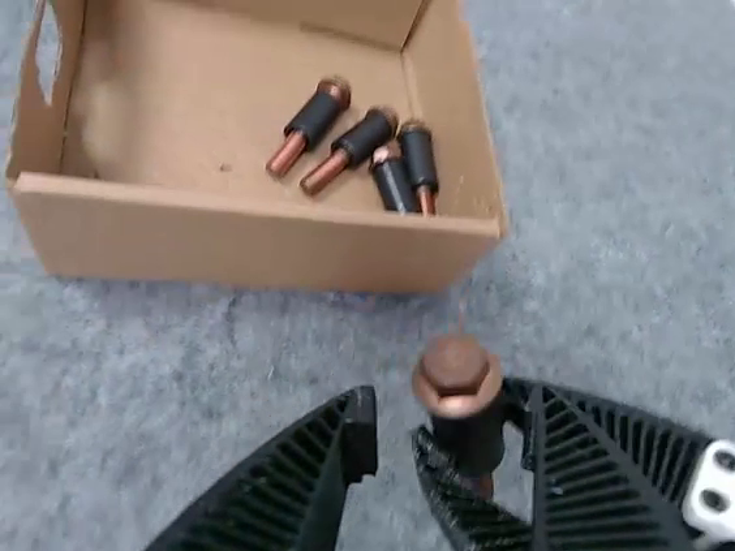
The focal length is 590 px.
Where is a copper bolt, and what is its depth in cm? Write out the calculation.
Location: (336, 162)
Edge pixels: (304, 191), (347, 152)
Apparent span = sqrt((347 - 304)**2 + (191 - 152)**2) = 58 px
Actual span ~ 3.2 cm
Distance = focal length * actual span / apparent span = 590 * 3.2 / 58 = 32.6 cm
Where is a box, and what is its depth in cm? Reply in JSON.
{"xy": [201, 74], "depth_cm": 33.4}
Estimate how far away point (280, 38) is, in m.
0.358
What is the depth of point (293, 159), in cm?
31.7
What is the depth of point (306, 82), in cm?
35.2
